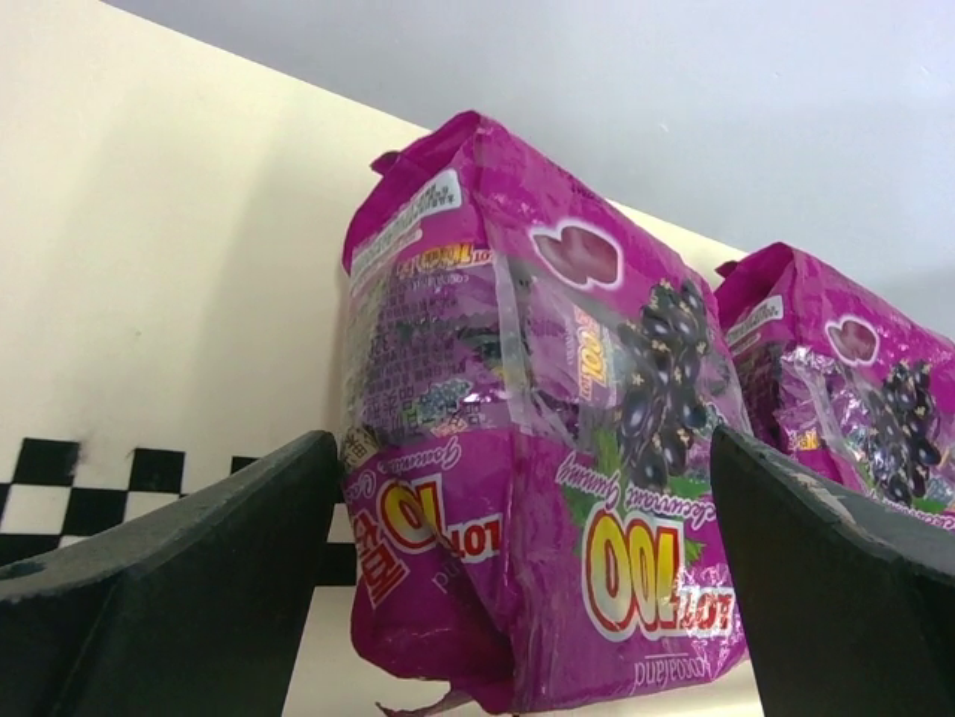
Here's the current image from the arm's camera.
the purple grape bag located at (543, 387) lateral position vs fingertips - right by 0.005 metres
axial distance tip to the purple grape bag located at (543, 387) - 0.013 metres
